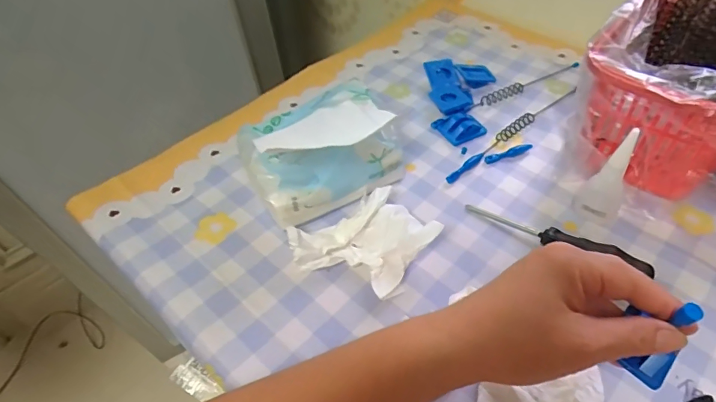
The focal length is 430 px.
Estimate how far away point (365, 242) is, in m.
0.35
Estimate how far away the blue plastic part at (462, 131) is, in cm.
47.6
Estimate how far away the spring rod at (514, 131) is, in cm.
47.9
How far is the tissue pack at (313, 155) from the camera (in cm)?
39.8
